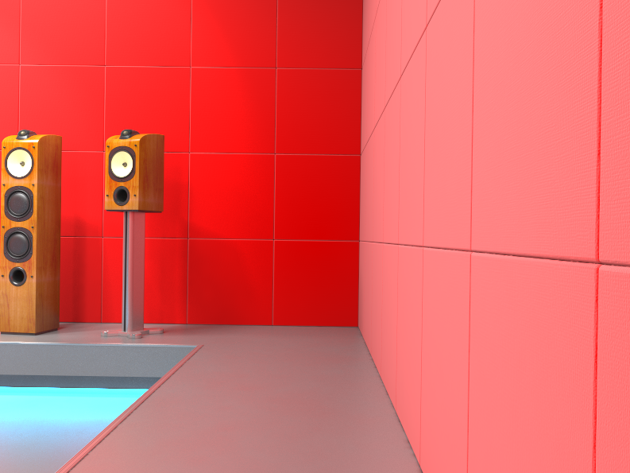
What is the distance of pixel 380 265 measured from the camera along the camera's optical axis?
2674 millimetres

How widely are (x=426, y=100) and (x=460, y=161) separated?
43 cm

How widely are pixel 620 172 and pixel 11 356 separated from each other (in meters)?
3.29

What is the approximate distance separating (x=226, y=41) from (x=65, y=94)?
3.25ft

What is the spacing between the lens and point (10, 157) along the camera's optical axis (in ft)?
11.8

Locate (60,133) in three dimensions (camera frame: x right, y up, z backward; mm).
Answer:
(-1484, 603, -4109)

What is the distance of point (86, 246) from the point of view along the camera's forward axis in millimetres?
4106

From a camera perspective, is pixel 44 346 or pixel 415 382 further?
pixel 44 346

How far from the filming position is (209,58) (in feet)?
13.5

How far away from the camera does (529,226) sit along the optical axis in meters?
0.79

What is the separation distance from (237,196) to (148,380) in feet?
3.87

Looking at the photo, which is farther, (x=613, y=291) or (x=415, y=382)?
(x=415, y=382)

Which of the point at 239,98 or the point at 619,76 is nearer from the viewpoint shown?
the point at 619,76

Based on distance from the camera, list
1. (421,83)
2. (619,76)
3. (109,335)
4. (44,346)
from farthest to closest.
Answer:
(109,335)
(44,346)
(421,83)
(619,76)

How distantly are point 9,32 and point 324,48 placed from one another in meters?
1.84

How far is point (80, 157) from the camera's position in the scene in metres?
4.11

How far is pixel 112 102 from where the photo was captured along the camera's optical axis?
411cm

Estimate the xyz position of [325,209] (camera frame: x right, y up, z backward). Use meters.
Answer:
(0.06, 0.16, -4.10)

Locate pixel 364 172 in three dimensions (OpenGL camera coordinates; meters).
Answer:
(0.26, 0.34, -3.76)

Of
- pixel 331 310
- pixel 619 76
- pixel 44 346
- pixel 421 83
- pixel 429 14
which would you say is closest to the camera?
pixel 619 76

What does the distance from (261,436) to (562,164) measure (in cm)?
134

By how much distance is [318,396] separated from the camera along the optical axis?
7.55 feet

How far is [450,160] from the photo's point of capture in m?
1.28
